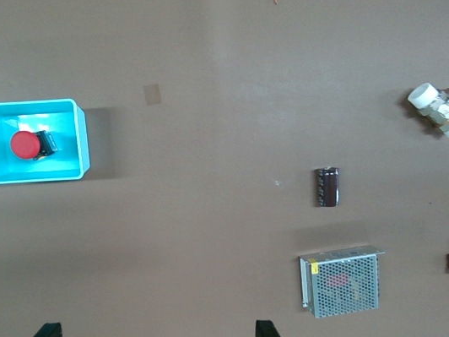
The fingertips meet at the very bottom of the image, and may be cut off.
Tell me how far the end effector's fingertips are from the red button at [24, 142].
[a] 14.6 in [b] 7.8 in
a
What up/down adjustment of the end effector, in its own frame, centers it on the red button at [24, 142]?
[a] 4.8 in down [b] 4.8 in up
b
